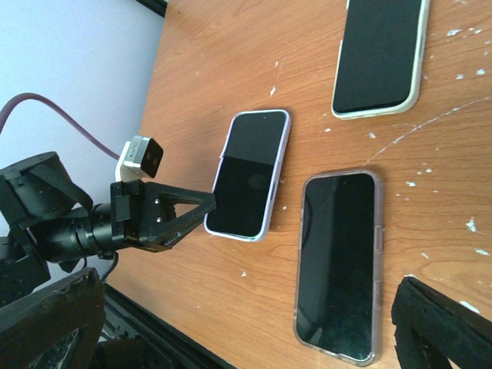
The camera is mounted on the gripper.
How long is the phone located at 247,178, as best you can tell? Use a full sentence.
Answer: Measured end to end, the phone located at 247,178 is approximately 0.154m.
Give the depth of the phone located at 247,178 relative to the camera. Use a full sentence.
Answer: Relative to the camera, the phone located at 247,178 sits at a depth of 0.337m.
How far are the phone located at 247,178 and the case located at 274,184 from each other? Use a full sentence.
Answer: The distance separating the phone located at 247,178 and the case located at 274,184 is roughly 0.036m.
